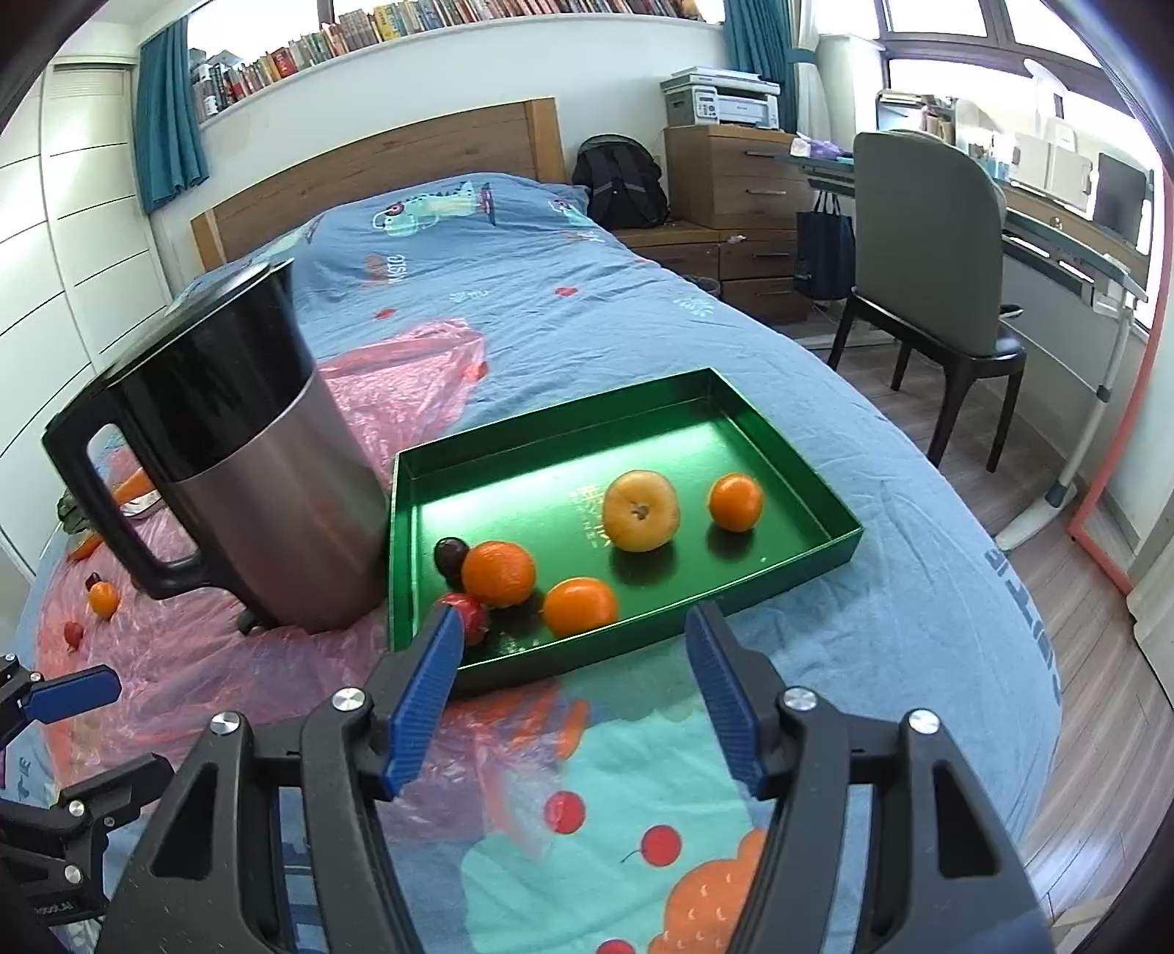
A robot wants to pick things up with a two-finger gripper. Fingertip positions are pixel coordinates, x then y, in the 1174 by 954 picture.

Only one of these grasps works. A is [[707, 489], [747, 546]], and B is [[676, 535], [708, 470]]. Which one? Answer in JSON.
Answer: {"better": "A", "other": "misses"}

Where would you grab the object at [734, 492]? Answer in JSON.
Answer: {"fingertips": [[693, 508], [774, 518]]}

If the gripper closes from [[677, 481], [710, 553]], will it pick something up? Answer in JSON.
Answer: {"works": false, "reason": "slips"}

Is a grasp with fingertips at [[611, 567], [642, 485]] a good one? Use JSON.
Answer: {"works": true}

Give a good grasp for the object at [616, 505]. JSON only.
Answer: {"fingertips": [[596, 528], [686, 517]]}

